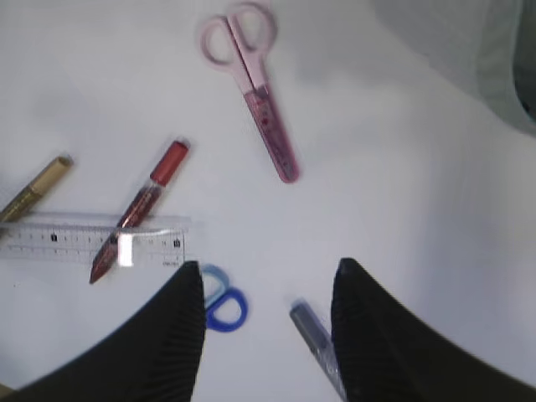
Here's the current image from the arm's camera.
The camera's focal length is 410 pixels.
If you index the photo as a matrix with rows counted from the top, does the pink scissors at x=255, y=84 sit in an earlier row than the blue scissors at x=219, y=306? Yes.
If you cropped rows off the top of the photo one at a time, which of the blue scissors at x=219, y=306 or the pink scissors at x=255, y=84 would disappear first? The pink scissors.
